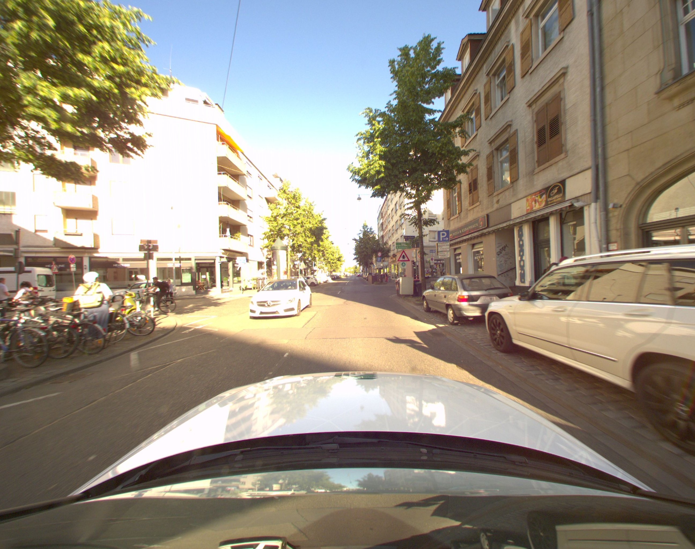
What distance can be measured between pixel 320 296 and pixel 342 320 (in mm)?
9409

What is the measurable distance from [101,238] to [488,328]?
27.6 m

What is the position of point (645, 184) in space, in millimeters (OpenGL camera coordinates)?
(7041, 2087, -6244)

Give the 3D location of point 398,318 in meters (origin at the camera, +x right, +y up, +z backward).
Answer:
(1.61, -1.54, -9.00)

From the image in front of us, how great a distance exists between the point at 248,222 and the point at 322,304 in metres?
21.6

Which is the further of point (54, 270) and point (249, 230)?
point (249, 230)

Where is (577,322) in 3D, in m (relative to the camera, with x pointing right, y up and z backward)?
(2.67, -0.58, -3.09)

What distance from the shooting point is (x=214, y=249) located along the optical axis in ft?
77.8

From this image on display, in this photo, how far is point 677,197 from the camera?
712 centimetres

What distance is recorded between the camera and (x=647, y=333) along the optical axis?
2342 mm

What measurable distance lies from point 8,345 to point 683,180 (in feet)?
47.9

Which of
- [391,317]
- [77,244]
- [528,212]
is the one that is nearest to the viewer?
[391,317]

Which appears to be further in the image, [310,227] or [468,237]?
[310,227]

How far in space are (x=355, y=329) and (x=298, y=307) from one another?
132 inches

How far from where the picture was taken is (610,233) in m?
7.06

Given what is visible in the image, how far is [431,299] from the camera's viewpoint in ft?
29.5

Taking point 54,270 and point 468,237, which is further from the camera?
point 54,270

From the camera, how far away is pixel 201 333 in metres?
7.47

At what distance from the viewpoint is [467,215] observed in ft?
51.3

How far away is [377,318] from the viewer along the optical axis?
894 centimetres

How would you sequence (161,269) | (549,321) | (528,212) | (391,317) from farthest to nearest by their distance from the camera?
1. (161,269)
2. (528,212)
3. (391,317)
4. (549,321)

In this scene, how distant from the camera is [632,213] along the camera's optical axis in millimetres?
6622

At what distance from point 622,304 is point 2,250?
1199 inches
